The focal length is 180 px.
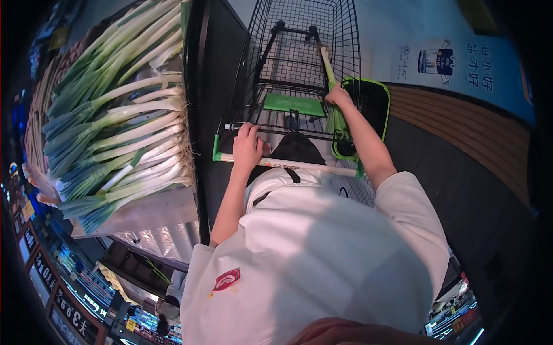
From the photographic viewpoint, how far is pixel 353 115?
0.45m

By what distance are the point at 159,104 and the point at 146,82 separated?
0.09 meters

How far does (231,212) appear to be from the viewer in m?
0.48

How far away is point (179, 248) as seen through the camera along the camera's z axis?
81.8 cm

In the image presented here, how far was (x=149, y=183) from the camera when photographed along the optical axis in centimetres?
54.0

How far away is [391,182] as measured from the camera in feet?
1.00

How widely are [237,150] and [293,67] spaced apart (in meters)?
0.67

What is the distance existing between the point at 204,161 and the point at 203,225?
0.31 meters

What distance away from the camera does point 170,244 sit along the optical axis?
78.3 centimetres

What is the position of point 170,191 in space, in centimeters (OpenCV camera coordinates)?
(-42.2, 9.2, 65.8)

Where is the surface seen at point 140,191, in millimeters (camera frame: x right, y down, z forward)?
(-483, 81, 528)

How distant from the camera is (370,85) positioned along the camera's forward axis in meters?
1.03

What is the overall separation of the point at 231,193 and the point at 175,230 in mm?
516

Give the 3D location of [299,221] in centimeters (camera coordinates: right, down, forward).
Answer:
(5.2, 9.2, 30.5)

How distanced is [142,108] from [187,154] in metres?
0.24

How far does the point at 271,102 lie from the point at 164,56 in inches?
19.24

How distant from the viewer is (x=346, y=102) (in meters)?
0.47

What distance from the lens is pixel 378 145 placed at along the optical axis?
40.2cm
